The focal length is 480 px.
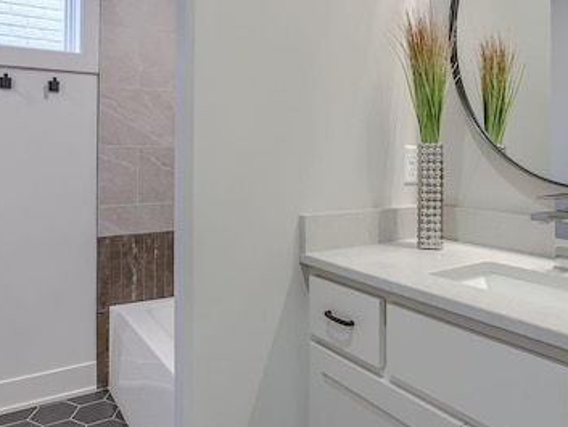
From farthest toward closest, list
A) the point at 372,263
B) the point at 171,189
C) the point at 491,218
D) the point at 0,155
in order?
the point at 171,189 > the point at 0,155 > the point at 491,218 > the point at 372,263

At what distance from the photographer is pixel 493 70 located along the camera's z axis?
1435 millimetres

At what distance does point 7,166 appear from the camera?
242 centimetres

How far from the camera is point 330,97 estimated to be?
1.40m

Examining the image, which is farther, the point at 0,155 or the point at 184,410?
the point at 0,155

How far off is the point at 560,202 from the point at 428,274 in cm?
41

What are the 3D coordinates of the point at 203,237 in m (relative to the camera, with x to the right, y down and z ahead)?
(-0.20, 0.06, 1.24)

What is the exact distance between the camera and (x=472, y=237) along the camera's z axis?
4.96 feet

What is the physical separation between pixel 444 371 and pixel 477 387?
0.24ft

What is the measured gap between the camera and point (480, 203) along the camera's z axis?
4.97 feet

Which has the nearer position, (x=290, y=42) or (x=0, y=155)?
(x=290, y=42)

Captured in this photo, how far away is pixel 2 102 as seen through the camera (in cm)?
238

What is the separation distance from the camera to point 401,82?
155 cm

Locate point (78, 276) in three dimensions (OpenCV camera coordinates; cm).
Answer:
(-109, 32, 263)

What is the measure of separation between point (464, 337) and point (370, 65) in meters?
0.89

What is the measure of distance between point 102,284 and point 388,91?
6.33 ft

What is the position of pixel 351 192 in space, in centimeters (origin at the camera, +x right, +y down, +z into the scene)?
(21, -7, 147)

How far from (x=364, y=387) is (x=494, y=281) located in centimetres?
45

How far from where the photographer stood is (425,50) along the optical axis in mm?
1388

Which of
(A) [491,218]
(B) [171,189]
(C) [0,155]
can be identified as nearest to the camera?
(A) [491,218]

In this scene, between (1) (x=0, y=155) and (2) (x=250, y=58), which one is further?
(1) (x=0, y=155)

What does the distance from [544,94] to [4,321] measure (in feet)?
8.45

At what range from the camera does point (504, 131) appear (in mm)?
1425
